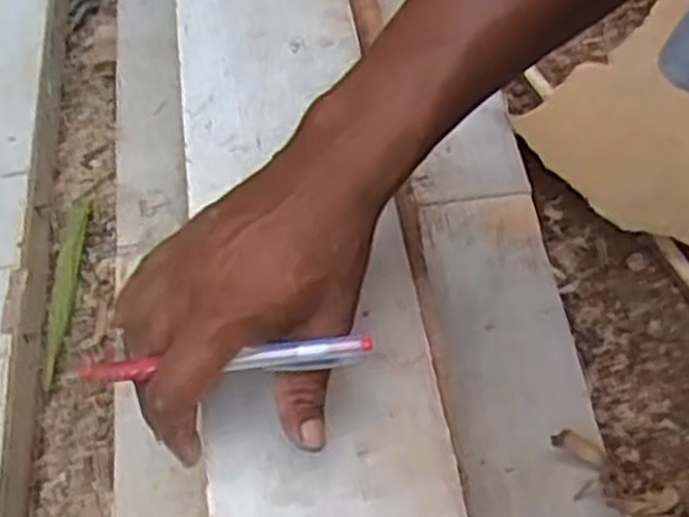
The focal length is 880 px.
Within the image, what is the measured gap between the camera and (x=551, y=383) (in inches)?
21.85

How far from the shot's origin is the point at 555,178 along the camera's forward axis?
0.675 m

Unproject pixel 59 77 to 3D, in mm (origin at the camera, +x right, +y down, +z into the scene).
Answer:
(-244, -154, 762)

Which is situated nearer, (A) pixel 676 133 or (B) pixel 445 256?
(B) pixel 445 256

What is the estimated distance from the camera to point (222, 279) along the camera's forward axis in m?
0.370

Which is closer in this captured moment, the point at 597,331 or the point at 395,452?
the point at 395,452

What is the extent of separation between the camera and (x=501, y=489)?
0.516 meters

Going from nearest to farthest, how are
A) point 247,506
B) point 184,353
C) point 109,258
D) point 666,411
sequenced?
point 184,353 < point 247,506 < point 666,411 < point 109,258

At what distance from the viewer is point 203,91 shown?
0.574m

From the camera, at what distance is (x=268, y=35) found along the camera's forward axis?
597 millimetres

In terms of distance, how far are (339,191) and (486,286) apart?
25.1 centimetres

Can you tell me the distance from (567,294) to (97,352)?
13.32 inches

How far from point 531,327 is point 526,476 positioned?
0.337 feet

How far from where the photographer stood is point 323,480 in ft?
1.362

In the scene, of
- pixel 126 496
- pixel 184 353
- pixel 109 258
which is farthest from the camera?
pixel 109 258

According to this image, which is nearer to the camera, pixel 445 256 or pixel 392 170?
pixel 392 170

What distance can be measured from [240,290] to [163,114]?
0.370 metres

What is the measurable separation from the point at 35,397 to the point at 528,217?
1.210 feet

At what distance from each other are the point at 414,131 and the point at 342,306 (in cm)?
8.1

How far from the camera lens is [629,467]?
56.4 centimetres

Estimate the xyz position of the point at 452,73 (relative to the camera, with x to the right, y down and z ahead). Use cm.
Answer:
(4.6, -7.7, 37.6)

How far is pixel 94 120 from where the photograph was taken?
76.1 centimetres

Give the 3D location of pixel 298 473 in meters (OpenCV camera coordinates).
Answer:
(-0.022, 0.104, 0.418)
